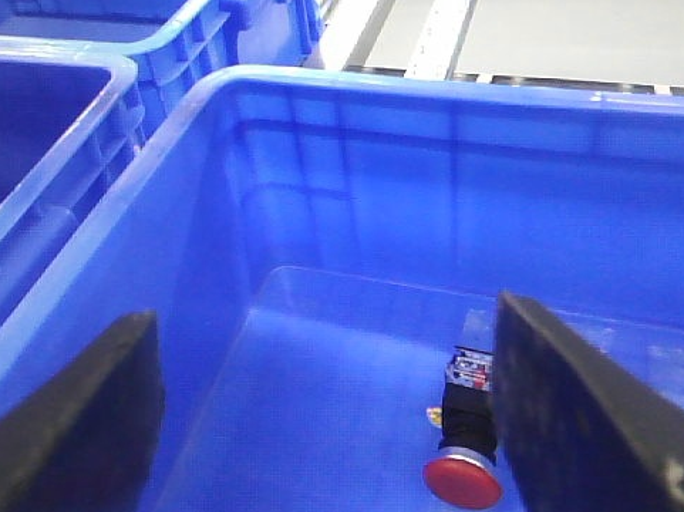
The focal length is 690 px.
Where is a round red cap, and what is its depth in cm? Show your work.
Pixel: (455, 480)
Edge pixels: (423, 469), (499, 497)
Size in pixels = √((499 − 423)² + (497 − 469)²) = 81 px
Physical size ≈ 3.6 cm
Depth = focal length × physical size / size in pixels = 690 × 3.6 / 81 = 30.7 cm
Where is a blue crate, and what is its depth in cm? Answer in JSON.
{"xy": [320, 229], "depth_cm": 43.4}
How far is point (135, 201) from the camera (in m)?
0.31
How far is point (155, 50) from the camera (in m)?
0.41
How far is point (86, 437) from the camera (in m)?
0.08
